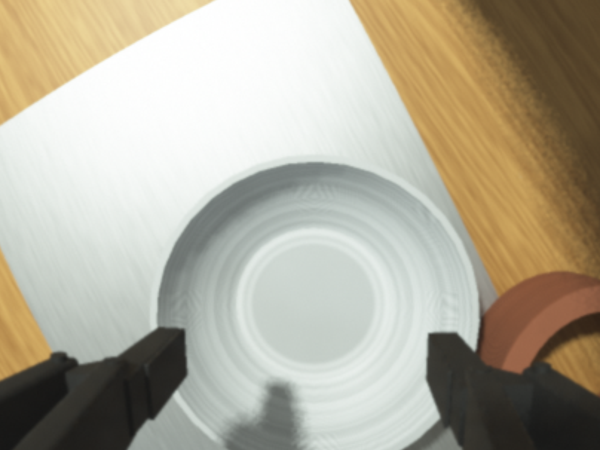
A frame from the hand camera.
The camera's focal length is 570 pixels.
Estimate how far from the lens the bowl at pixel (x=312, y=311) is. Use cm. -> 26.7
Give an estimate of the distance between the bowl at pixel (x=312, y=311) and the spot at (x=385, y=418). Use cm. -> 6.1
Is distance camera to the spot at (x=45, y=140) smaller than 38 cm? -> yes
Give me the depth of the spot at (x=173, y=446). Use cm. -> 27.6
Could you tell me how far apart the spot at (x=173, y=446) and the spot at (x=183, y=79) really are (cm)? -> 18.5
Along the viewing direction, how far away is the spot at (x=582, y=330) (cm)? -> 27.1
